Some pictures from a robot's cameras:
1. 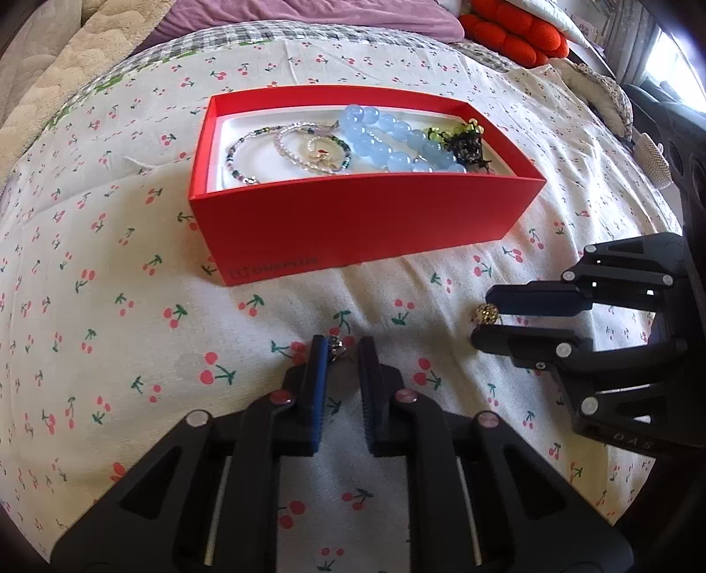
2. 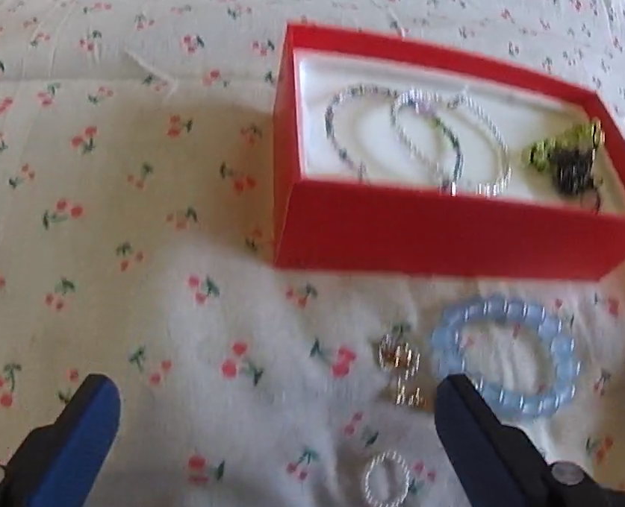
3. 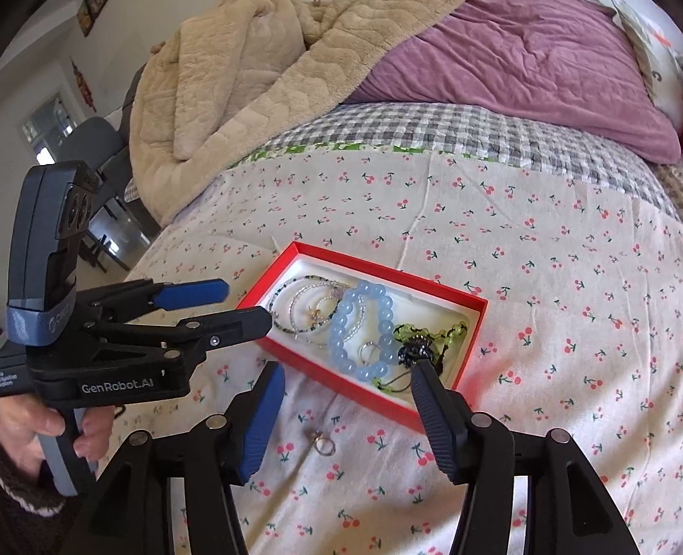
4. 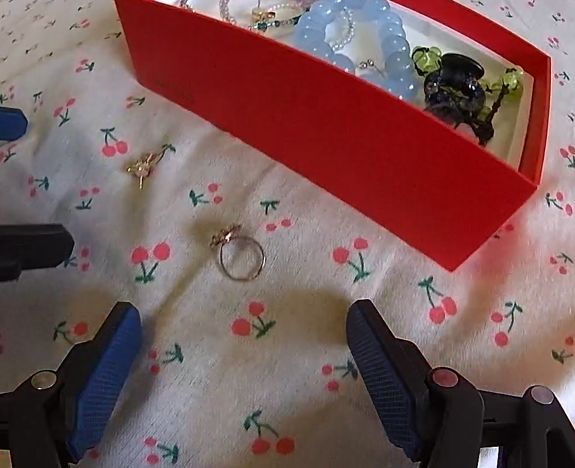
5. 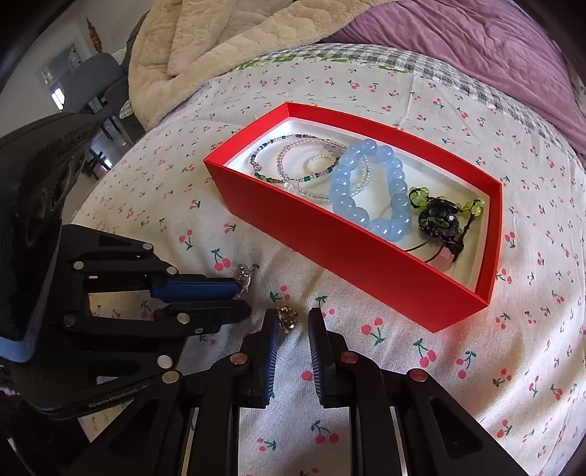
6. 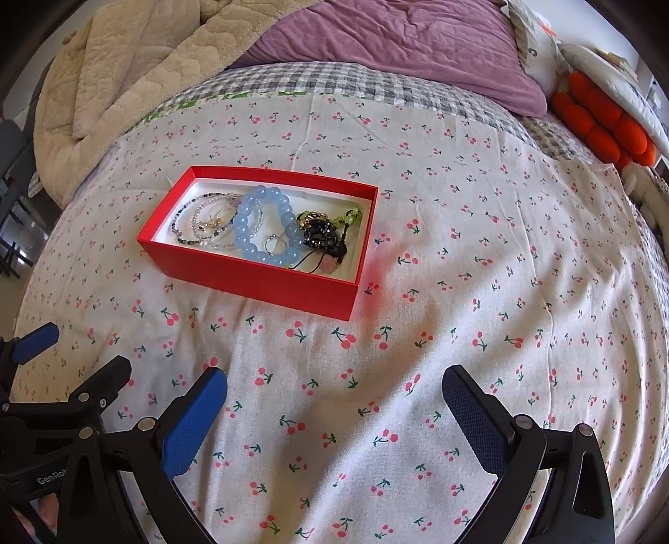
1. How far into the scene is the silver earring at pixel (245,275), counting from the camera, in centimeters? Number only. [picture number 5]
15
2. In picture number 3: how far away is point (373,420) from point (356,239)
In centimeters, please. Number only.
19
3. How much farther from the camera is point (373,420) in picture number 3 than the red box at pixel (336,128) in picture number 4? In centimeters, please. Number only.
8
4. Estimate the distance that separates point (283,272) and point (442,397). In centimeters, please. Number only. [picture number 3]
20
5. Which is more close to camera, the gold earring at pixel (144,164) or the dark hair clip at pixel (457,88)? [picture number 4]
dark hair clip
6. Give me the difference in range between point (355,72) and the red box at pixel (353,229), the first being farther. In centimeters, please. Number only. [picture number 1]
15
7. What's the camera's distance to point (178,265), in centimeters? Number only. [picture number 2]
17
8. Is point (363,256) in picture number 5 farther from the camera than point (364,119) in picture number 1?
no
